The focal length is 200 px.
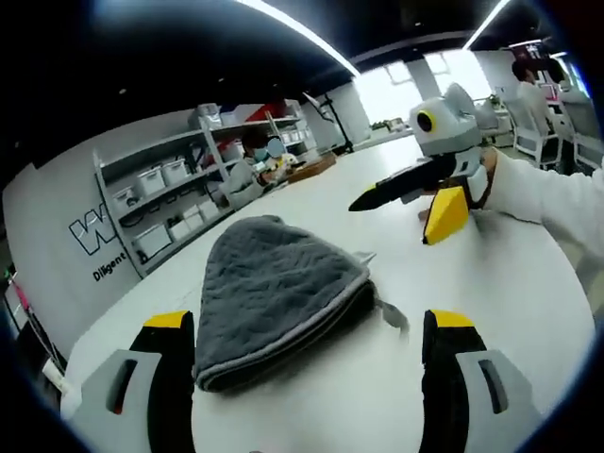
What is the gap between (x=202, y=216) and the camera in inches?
94.05

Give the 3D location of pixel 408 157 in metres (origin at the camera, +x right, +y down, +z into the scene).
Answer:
(0.394, -0.262, 0.664)

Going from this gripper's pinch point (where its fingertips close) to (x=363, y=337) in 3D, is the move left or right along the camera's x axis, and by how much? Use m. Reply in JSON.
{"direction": "right", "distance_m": 0.048}

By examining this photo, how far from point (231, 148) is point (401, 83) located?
5.386 metres

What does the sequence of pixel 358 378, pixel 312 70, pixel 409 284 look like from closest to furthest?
1. pixel 358 378
2. pixel 409 284
3. pixel 312 70

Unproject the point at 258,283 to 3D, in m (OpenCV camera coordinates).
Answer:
(-0.054, 0.066, 0.217)

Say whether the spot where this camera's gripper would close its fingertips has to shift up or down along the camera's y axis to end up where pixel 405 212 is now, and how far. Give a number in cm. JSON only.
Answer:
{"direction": "up", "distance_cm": 7.1}

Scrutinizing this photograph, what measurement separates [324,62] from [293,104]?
158.5 cm

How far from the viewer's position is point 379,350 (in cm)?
11.7

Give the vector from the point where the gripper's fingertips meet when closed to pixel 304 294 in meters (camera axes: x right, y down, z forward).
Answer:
(0.001, 0.011, 0.047)

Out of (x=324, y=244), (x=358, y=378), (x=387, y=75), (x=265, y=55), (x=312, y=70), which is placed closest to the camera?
(x=358, y=378)

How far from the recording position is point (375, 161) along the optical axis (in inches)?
32.80

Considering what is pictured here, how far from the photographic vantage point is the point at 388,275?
0.620ft

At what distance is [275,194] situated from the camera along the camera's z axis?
1178mm

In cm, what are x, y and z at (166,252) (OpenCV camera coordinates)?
(-148.3, 28.8, 174.8)

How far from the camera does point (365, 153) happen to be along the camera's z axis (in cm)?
132.4

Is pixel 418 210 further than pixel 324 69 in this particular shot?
No

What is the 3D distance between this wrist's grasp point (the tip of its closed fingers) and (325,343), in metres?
0.055

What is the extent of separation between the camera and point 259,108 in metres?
4.259

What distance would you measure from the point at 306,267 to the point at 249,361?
0.120 metres

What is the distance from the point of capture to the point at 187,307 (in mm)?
295

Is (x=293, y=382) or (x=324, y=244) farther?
(x=324, y=244)

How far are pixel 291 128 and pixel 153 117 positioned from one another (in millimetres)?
3374

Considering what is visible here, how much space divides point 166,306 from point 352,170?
0.845 m

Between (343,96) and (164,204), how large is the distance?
19.447 ft

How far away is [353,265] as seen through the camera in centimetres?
18.9

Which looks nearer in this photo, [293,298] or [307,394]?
[307,394]
